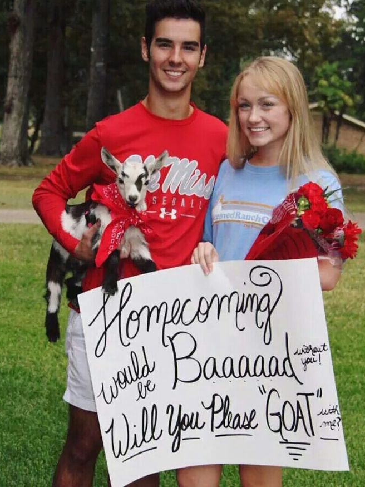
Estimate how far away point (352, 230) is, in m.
2.758
